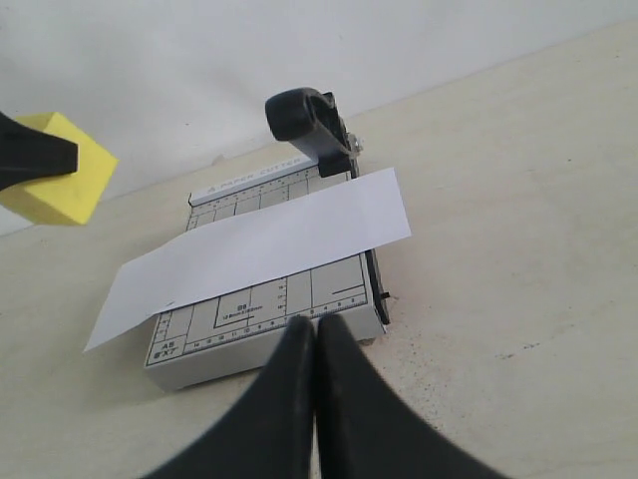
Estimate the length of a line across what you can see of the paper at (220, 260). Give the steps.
Actual size ≈ 27.9 cm
Opposite edges: (106, 301), (400, 197)
Size in pixels = √((400 − 106)² + (301 − 197)²) = 312 px
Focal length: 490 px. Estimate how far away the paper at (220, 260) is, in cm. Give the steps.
Distance from the camera = focal length × actual size / size in pixels = 490 × 27.9 / 312 = 43.8 cm
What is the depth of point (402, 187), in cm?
48.1
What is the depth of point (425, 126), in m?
0.553
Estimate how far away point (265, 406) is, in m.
0.077
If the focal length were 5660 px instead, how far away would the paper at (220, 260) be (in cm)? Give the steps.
Distance from the camera = focal length × actual size / size in pixels = 5660 × 27.9 / 312 = 506.1 cm
